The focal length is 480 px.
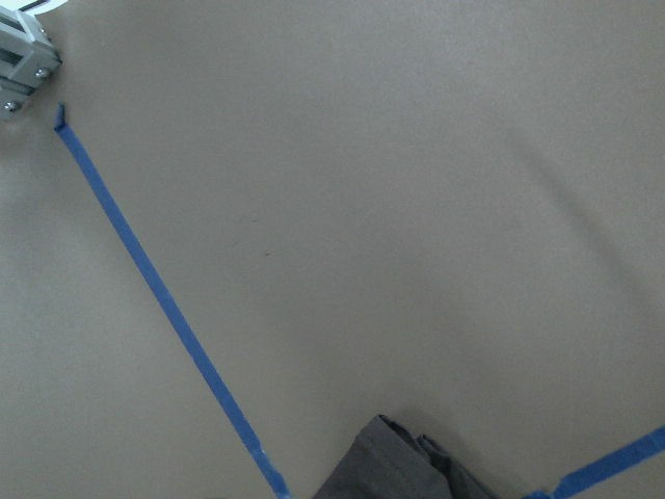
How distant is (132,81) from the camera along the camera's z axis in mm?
309

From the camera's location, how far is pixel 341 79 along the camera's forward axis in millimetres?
269

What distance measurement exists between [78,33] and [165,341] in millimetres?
212

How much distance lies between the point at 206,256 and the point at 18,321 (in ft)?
0.519

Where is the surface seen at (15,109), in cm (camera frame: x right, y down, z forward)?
(-21.7, -9.4, 32.6)

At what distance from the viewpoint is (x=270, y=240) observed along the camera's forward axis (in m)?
0.283

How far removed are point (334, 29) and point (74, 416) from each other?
301 mm

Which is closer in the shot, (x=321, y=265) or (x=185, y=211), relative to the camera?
(x=321, y=265)

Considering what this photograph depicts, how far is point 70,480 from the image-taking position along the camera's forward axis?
1.074ft

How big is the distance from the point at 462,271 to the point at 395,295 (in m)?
0.038

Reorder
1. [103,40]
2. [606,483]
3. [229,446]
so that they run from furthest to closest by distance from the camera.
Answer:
[103,40] → [229,446] → [606,483]

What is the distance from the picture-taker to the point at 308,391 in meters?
0.276

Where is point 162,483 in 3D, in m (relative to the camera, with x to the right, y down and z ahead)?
(-0.109, 0.150, 0.304)

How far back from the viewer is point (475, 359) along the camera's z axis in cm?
24.8

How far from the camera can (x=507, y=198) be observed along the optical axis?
245 mm

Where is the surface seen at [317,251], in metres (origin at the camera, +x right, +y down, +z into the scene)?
(-0.009, 0.002, 0.275)

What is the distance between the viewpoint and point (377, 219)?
264 millimetres

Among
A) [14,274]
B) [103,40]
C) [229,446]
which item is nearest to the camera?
[229,446]

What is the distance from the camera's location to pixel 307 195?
0.907ft

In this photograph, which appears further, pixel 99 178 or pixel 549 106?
pixel 99 178

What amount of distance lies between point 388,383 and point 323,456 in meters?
0.059

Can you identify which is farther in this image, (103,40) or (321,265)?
(103,40)

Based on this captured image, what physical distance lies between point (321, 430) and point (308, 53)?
216 millimetres
